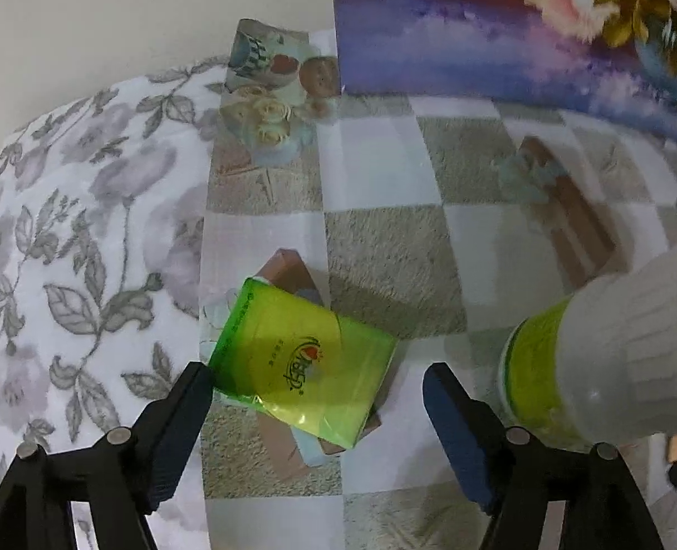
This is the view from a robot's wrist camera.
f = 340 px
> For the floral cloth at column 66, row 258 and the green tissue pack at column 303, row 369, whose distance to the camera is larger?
the floral cloth
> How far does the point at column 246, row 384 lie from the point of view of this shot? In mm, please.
111 millimeters
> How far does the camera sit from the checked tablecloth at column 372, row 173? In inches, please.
6.9 inches
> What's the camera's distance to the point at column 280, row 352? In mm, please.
115 millimeters
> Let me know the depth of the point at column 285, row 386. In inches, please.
4.4 inches
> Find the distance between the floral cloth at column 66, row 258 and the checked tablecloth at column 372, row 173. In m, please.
0.193 meters
